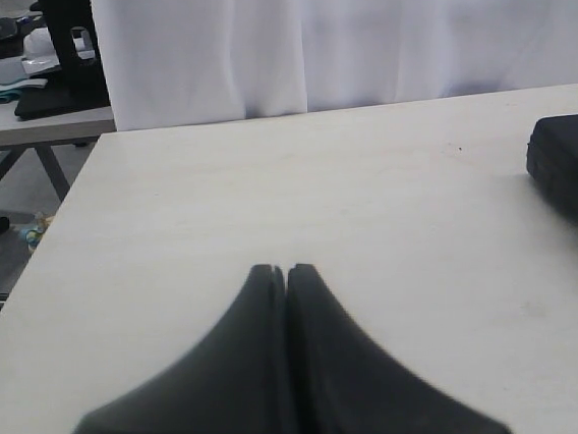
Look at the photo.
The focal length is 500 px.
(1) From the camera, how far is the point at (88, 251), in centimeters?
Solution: That's 46.6 centimeters.
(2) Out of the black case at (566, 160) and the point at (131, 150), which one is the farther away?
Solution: That would be the point at (131, 150).
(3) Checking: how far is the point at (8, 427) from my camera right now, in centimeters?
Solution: 32.3 centimeters from the camera.
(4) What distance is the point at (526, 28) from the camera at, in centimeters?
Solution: Approximately 65.7 centimeters.
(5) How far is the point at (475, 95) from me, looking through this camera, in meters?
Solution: Looks like 0.683 meters.
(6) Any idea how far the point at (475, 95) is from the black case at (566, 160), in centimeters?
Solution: Roughly 29.9 centimeters in a straight line.
